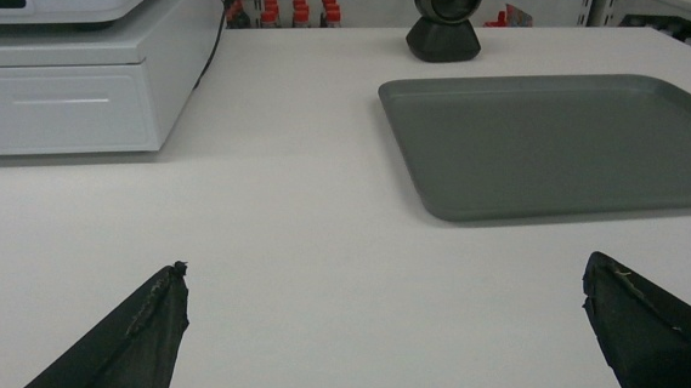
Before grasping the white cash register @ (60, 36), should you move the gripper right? Nope.
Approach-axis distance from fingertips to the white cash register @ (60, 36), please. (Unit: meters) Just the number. 0.343
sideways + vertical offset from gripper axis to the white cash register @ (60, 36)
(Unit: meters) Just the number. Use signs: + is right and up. [-0.243, -0.049]
